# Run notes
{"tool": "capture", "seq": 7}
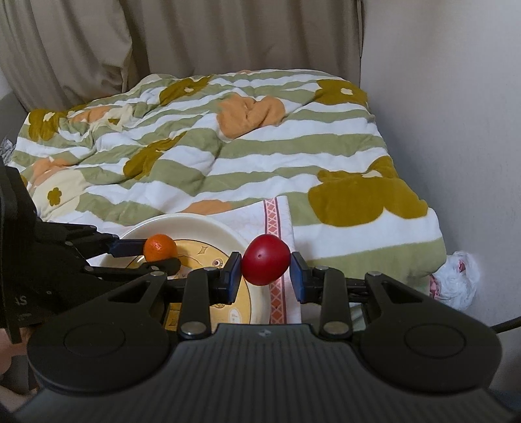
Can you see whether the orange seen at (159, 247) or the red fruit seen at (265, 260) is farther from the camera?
orange
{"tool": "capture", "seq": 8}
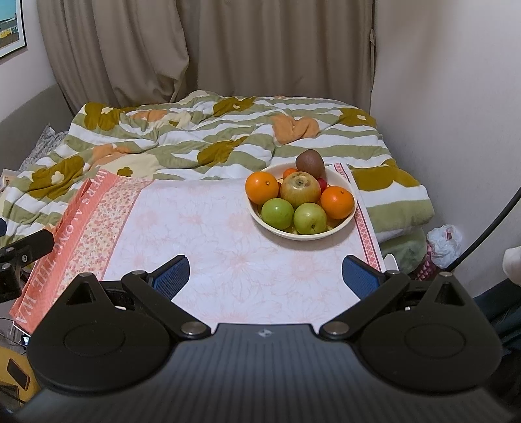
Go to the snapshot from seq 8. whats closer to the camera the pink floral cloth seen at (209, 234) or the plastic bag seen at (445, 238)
pink floral cloth
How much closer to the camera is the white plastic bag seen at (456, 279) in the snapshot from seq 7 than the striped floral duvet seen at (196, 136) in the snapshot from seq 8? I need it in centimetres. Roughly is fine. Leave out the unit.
57
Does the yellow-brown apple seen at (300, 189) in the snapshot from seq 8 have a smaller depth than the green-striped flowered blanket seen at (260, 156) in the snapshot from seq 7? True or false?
True
